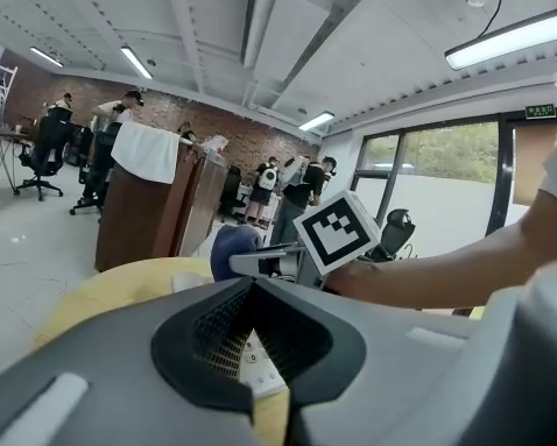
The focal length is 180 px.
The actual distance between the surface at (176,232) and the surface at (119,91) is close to 480 centimeters.
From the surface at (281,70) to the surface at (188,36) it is 153 centimeters.
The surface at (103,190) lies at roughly 134 centimeters from the camera.
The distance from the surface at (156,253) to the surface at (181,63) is 384 centimeters.
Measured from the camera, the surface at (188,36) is 147 centimeters away.
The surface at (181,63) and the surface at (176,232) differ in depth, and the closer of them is the surface at (176,232).
